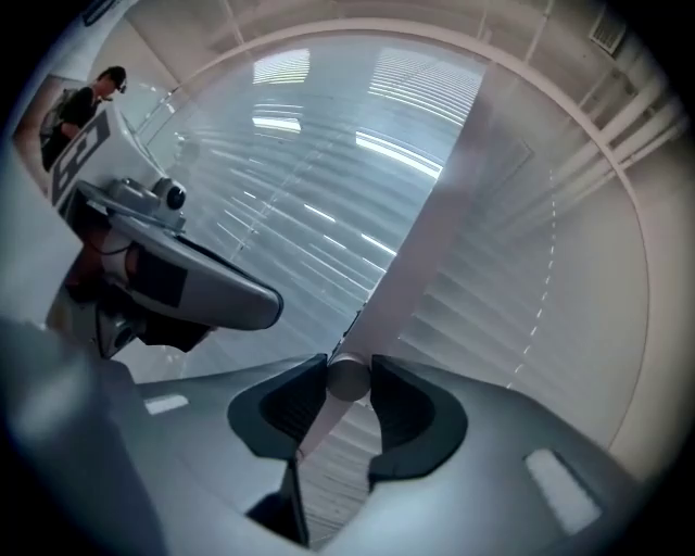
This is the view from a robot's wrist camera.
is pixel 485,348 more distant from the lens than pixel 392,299 yep
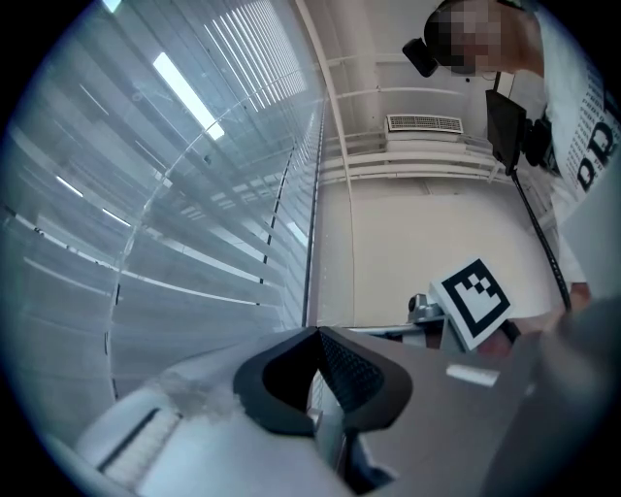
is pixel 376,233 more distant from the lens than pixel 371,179 nope
